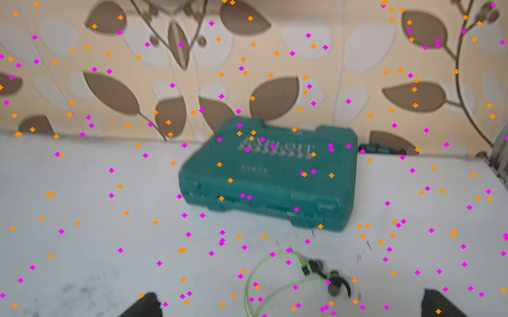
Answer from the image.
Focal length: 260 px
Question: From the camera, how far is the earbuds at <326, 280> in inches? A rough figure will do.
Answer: approx. 11 inches

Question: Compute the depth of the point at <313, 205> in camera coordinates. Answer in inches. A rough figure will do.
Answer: approx. 12 inches

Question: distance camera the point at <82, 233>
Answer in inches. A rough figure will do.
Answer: approx. 15 inches

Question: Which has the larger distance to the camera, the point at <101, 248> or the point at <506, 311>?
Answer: the point at <101, 248>

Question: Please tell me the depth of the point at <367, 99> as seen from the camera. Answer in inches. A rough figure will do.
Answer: approx. 18 inches

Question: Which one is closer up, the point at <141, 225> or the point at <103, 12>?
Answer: the point at <141, 225>

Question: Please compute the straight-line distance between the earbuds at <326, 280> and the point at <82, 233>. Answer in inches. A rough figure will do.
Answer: approx. 13 inches

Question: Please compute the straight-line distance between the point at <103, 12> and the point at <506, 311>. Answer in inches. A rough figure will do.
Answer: approx. 27 inches

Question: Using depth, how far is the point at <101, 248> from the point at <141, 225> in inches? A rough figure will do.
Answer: approx. 2 inches

